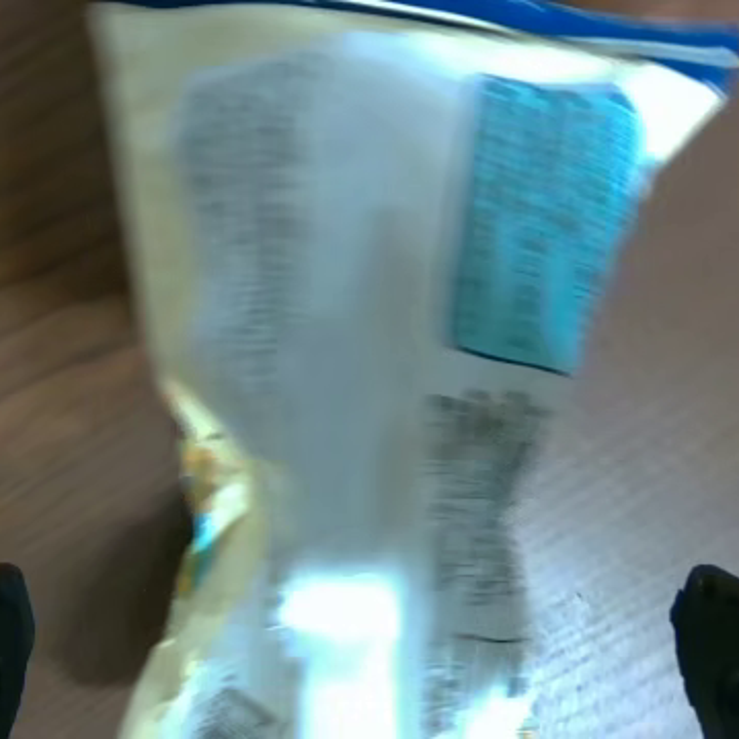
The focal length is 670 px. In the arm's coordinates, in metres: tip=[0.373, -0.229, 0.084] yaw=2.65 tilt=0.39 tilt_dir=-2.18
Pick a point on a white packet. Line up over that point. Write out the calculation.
White packet: at (386, 167)
Going straight down, the gripper lands at: (326, 471)
Offset right in the picture ≈ 0.009 m
Offset up in the picture ≈ 0.070 m
Picture right, in the arm's axes = (cos(yaw), sin(yaw)) = (cos(2.65), sin(2.65)) = (-0.882, 0.472)
Picture up, in the arm's axes = (-sin(yaw), cos(yaw)) = (-0.472, -0.882)
Move = offset right · picture right + offset up · picture up = 0.009 · (-0.882, 0.472) + 0.070 · (-0.472, -0.882) = (-0.041, -0.057) m
Goal = tip + move = (0.373, -0.229) + (-0.041, -0.057) = (0.332, -0.286) m
Distance to move = √((-0.041)² + (-0.057)²) = 0.070 m
Lined up before the move (within 0.02 m)? 0.070 ≥ 0.02, so no
